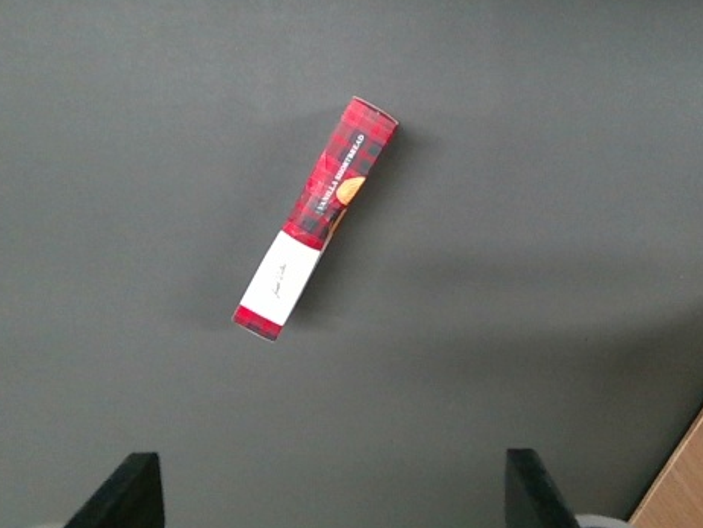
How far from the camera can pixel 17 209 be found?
0.559 metres

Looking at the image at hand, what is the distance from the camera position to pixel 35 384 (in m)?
0.604

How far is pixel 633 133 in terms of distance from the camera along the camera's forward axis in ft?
1.718

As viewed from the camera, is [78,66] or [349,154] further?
[78,66]

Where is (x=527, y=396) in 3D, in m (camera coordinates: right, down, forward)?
(0.179, 0.135, 0.594)

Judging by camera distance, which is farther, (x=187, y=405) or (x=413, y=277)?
(x=187, y=405)

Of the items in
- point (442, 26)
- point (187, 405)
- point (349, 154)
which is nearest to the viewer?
point (349, 154)

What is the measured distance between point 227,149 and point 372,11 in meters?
0.175

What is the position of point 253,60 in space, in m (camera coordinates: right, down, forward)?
(-0.085, -0.178, 0.517)

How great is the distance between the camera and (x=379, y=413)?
603 millimetres

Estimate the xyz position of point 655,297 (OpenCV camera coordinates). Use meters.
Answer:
(0.296, 0.033, 0.563)

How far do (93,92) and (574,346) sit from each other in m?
0.510

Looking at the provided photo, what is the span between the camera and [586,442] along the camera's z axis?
1.999 ft

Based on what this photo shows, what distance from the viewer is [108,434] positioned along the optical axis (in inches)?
24.35

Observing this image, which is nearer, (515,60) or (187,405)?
(515,60)

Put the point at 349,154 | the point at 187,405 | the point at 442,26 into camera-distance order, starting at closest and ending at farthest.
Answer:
the point at 349,154
the point at 442,26
the point at 187,405

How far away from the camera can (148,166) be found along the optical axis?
545mm

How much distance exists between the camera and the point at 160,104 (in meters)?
0.530

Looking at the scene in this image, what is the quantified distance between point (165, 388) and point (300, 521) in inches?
8.13

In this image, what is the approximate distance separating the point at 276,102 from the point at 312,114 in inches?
1.33

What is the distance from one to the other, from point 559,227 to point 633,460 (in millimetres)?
272

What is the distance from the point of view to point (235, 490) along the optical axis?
0.631 m

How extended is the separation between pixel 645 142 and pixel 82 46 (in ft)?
1.664
